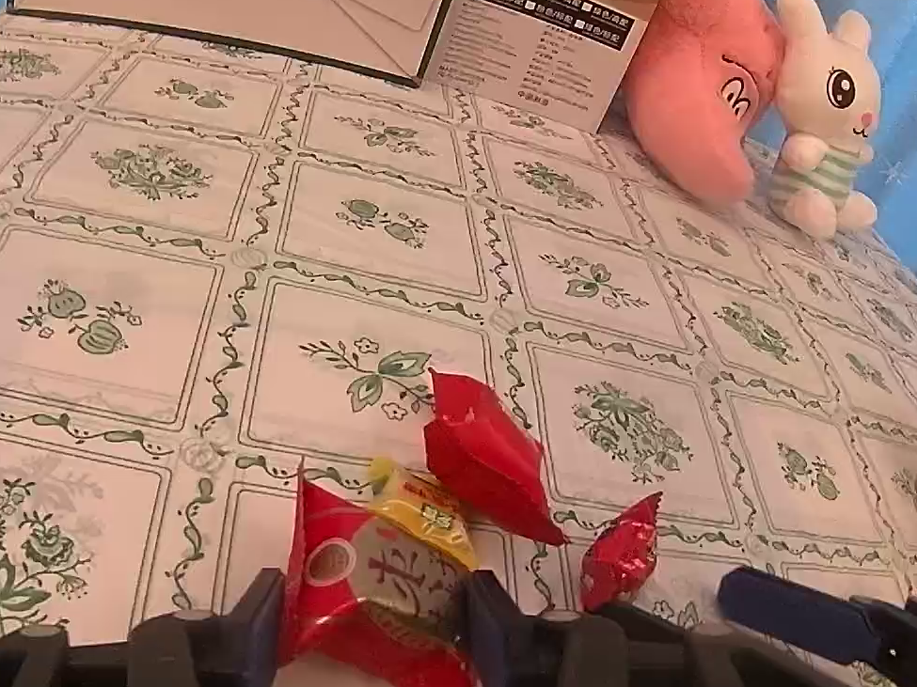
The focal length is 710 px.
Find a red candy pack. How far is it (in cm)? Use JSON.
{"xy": [369, 594], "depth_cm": 13.9}
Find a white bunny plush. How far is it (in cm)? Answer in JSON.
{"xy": [829, 81], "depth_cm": 38.8}
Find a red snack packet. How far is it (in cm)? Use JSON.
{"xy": [483, 459], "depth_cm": 18.3}
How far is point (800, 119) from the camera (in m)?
0.417
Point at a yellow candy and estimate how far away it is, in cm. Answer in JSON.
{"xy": [426, 509], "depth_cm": 18.3}
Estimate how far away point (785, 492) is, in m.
0.262
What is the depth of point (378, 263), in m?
0.274
